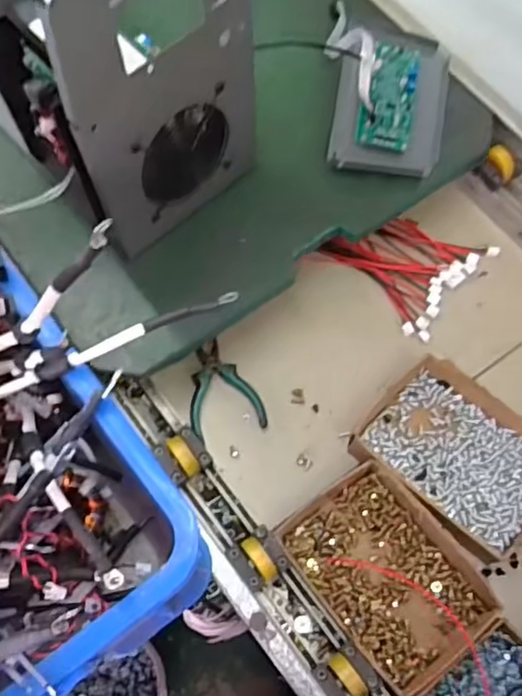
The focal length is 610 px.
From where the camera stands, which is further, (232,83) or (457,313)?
(457,313)

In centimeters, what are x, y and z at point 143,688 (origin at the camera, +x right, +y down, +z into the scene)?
(-23.6, 68.2, 113.9)

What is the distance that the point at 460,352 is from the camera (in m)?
0.78

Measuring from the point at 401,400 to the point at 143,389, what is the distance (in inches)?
12.28

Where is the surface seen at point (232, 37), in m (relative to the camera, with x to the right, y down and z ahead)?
(-0.028, -0.283, 0.625)

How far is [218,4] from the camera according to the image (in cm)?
58.2

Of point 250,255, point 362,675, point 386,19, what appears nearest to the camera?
point 362,675

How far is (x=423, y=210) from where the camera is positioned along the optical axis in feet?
2.88

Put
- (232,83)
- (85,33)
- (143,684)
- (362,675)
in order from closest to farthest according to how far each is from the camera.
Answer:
1. (85,33)
2. (362,675)
3. (232,83)
4. (143,684)

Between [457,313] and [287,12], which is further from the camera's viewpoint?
[287,12]

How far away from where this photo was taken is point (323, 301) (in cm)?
81.3

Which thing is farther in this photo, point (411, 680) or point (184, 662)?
point (184, 662)

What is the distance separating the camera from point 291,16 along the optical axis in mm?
914

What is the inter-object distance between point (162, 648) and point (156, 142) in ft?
3.40

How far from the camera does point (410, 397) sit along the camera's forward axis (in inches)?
29.55

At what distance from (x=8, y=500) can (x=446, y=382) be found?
0.53m

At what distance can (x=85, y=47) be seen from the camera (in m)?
0.51

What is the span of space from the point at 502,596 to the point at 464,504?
11.7cm

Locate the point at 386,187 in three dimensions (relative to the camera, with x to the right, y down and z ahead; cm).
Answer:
(15.3, -19.1, 79.6)

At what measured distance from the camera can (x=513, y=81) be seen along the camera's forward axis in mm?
906

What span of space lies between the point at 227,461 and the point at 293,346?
169 millimetres

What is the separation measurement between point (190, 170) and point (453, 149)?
1.112ft

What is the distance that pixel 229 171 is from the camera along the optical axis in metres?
0.76
